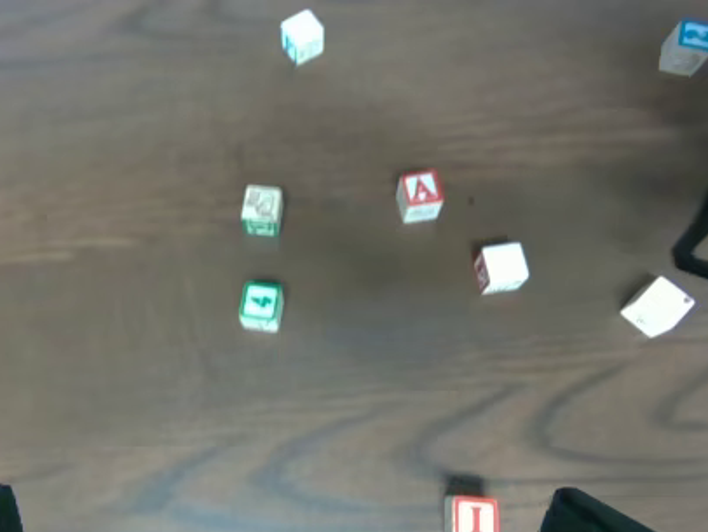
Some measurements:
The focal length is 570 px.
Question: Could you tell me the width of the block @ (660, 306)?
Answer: 1.3 inches

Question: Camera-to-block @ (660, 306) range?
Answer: 16.6 inches

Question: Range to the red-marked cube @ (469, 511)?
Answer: 15.3 inches

